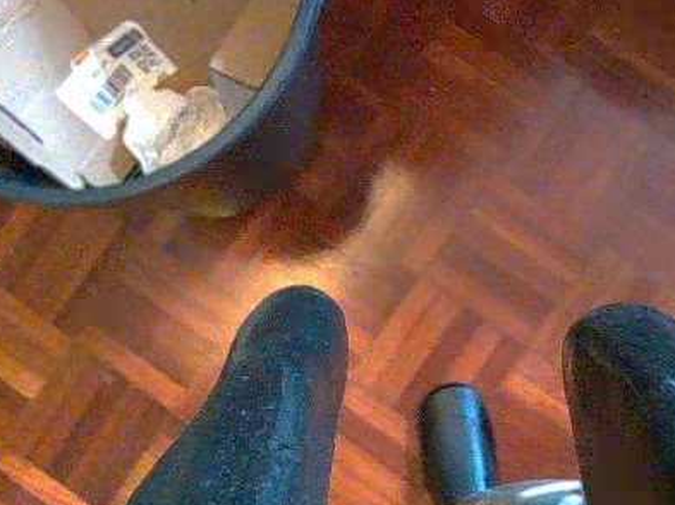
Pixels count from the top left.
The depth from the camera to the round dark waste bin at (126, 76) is 21.3 in.
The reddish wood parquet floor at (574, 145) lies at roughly 25.8 in from the camera.
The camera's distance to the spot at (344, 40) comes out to 27.1 in.
